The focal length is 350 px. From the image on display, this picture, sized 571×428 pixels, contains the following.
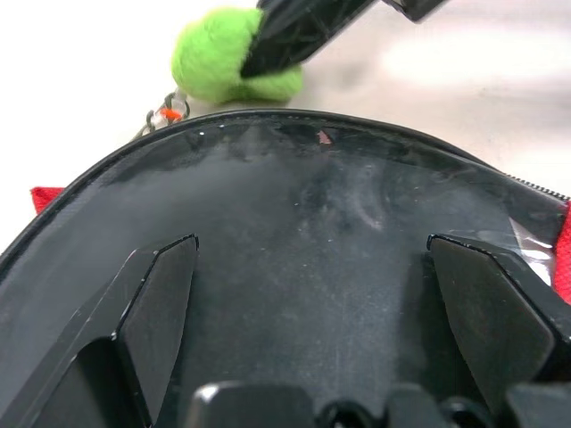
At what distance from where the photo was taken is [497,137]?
161 millimetres

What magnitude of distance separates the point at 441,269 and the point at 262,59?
0.11 metres

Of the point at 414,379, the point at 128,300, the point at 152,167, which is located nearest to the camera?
the point at 128,300

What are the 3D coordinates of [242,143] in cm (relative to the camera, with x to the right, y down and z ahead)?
(-1.7, -2.8, 13.8)

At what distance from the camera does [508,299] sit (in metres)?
0.07

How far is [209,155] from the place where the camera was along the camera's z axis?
13.5cm

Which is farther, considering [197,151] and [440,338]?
[197,151]

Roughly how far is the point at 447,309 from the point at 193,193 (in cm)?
8.8

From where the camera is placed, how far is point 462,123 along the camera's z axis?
0.17 metres

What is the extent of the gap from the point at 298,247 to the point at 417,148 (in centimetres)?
6.3

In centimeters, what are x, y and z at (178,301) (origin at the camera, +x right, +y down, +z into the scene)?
(-2.6, 2.1, 8.6)

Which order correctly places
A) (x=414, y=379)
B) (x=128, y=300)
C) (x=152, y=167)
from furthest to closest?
(x=152, y=167), (x=414, y=379), (x=128, y=300)

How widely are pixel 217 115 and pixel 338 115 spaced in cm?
4.9

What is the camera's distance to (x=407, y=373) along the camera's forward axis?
0.292ft

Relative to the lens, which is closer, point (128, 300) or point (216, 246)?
point (128, 300)

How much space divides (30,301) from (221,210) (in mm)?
61

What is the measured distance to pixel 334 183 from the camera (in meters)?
0.13

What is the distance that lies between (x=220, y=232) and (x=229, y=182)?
22mm

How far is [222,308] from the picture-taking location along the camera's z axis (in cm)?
9.9

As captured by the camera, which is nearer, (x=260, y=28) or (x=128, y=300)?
(x=128, y=300)

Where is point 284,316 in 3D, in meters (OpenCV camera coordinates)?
(0.000, 0.028, 0.097)

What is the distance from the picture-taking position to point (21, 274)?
103 mm

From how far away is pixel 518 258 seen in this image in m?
0.07
